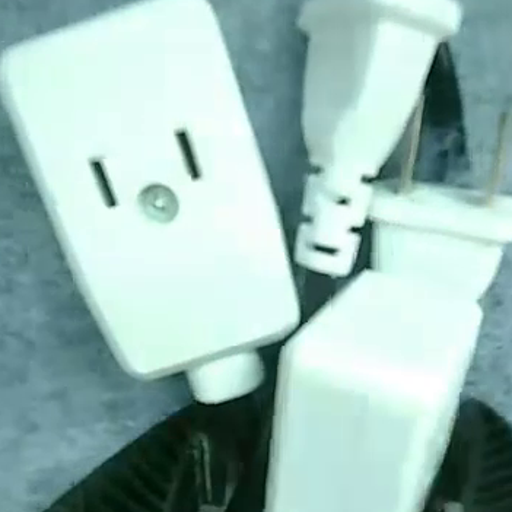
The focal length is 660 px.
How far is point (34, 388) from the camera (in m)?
0.114
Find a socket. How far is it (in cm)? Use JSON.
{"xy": [152, 190], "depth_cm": 8.8}
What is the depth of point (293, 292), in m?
0.093
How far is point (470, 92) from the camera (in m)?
0.104
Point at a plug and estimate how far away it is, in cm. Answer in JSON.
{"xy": [378, 372], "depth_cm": 8.0}
